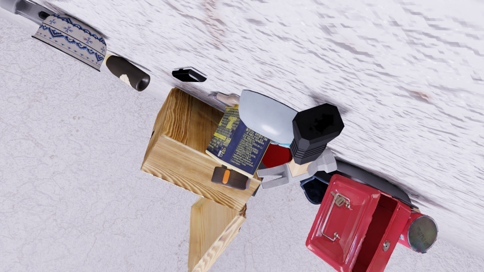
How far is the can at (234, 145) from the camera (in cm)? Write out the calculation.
Opposite edges: (237, 106), (212, 158)
Actual size parallel to the image plane ≈ 10.3 cm
Size in pixels = √((237 − 212)² + (158 − 106)²) = 58 px
Focal length ≈ 350 px
Depth = focal length × actual size / size in pixels = 350 × 10.3 / 58 = 62.2 cm
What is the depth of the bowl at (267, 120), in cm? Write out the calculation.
Opposite edges: (238, 104), (293, 130)
Actual size parallel to the image plane ≈ 8.1 cm
Size in pixels = √((293 − 238)² + (130 − 104)²) = 61 px
Depth = focal length × actual size / size in pixels = 350 × 8.1 / 61 = 46.5 cm
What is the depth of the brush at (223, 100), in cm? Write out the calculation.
Opposite edges: (208, 96), (239, 100)
Actual size parallel to the image plane ≈ 5.3 cm
Size in pixels = √((239 − 208)² + (100 − 96)²) = 31 px
Depth = focal length × actual size / size in pixels = 350 × 5.3 / 31 = 59.8 cm
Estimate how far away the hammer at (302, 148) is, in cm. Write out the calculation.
Opposite edges: (335, 106), (263, 188)
Actual size parallel to the image plane ≈ 14.5 cm
Size in pixels = √((335 − 263)² + (188 − 106)²) = 109 px
Depth = focal length × actual size / size in pixels = 350 × 14.5 / 109 = 46.6 cm
